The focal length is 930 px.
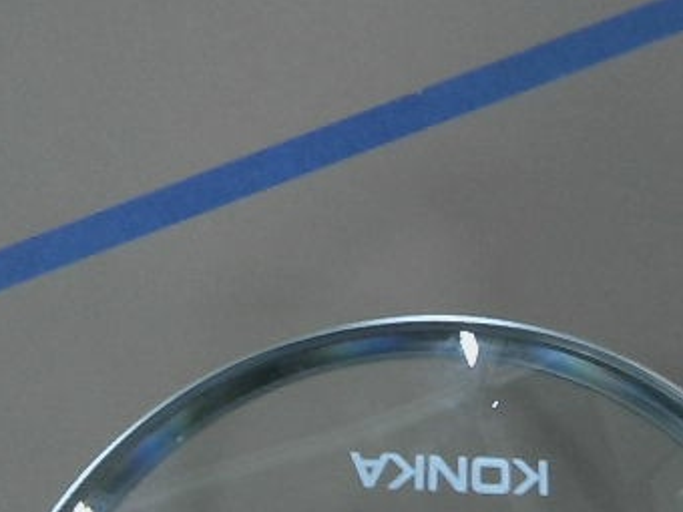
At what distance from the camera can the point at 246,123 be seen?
243 mm

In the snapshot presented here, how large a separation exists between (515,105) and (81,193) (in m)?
0.113

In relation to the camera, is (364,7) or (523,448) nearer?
(523,448)

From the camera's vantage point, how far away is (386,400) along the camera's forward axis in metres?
0.221

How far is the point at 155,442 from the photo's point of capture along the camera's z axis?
8.55 inches

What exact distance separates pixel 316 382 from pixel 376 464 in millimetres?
24

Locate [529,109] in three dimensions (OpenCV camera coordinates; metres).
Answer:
(0.048, -0.037, 0.237)

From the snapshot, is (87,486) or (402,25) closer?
(87,486)

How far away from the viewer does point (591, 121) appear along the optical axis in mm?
235

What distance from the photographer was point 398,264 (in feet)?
0.772

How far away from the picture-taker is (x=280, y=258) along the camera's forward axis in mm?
238

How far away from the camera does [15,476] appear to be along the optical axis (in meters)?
0.237

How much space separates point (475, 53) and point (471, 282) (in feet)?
0.194

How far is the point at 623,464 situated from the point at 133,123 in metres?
0.149

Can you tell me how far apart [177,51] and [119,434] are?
0.326 ft

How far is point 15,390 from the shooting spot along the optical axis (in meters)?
0.240

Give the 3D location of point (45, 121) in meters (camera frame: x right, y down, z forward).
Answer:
(-0.076, -0.035, 0.247)

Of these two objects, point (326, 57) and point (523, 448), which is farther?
point (326, 57)

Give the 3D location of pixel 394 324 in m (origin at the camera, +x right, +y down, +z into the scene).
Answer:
(0.012, 0.016, 0.213)

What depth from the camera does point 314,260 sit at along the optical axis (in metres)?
0.237

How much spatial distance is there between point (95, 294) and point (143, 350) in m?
0.019
